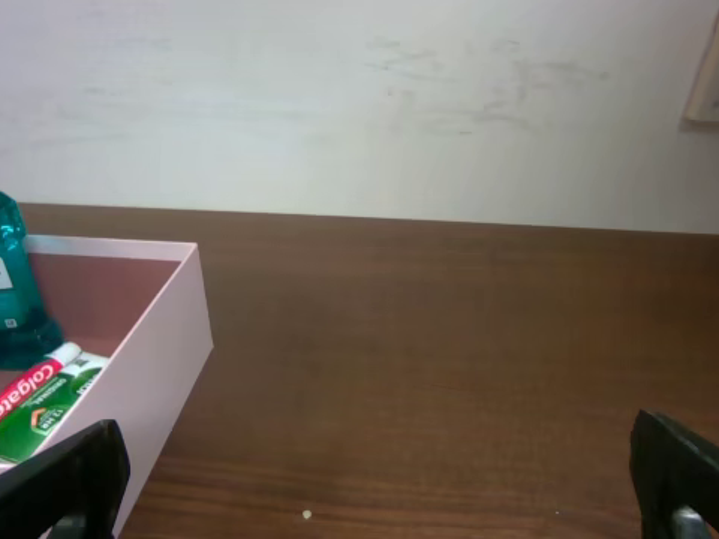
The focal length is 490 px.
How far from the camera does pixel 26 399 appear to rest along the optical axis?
0.30 m

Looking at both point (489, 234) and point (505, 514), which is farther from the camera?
point (489, 234)

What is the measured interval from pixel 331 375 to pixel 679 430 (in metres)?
0.30

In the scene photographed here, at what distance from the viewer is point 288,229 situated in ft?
1.94

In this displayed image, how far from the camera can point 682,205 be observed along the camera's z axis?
60.1cm

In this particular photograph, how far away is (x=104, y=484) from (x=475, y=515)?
236mm

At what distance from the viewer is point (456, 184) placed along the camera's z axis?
605mm

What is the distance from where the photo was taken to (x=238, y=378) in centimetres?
36.2

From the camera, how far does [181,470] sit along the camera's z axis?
0.29 meters

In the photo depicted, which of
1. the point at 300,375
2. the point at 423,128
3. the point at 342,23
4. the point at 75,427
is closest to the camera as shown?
the point at 75,427

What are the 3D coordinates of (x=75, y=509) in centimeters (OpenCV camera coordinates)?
(-4.6, 3.9, 7.9)

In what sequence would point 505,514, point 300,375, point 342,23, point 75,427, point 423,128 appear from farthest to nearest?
1. point 423,128
2. point 342,23
3. point 300,375
4. point 505,514
5. point 75,427

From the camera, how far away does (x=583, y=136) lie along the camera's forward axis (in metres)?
0.56

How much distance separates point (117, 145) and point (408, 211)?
373 mm

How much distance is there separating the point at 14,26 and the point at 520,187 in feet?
2.01

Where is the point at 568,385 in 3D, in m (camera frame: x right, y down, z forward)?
(0.158, 0.087, 0.365)

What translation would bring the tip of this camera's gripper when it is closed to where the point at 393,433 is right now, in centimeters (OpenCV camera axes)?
(2.2, 7.3, 22.5)

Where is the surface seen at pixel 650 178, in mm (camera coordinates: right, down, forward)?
(354, -110, 586)

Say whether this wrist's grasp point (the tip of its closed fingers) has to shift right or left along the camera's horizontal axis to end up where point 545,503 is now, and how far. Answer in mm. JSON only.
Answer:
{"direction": "right", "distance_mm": 107}

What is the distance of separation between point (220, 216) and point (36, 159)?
24.7cm

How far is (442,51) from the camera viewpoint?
20.73 inches

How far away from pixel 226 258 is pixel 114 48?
0.27 meters

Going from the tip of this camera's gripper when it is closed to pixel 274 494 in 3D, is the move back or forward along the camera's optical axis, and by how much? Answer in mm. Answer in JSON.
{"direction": "forward", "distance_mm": 182}

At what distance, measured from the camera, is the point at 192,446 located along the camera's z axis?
305 mm

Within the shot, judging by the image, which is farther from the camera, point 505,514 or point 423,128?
point 423,128

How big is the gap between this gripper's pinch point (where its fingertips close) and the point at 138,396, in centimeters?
21.1

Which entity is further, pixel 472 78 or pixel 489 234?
pixel 489 234
